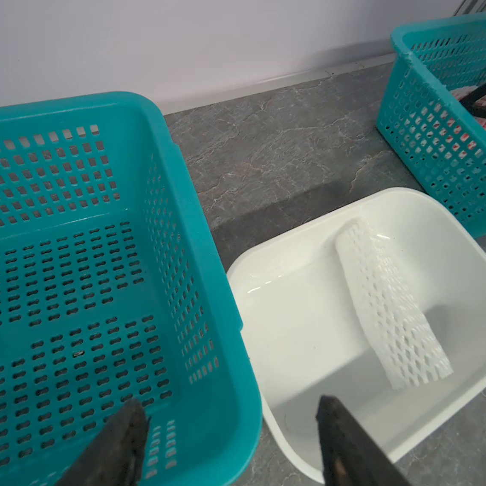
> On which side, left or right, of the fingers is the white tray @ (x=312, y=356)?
Right, as far as I can tell.
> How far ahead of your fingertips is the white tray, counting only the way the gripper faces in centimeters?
13.7 centimetres or so.
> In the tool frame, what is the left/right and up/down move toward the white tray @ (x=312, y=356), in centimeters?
Move 8.1 centimetres right and 11.5 centimetres down.
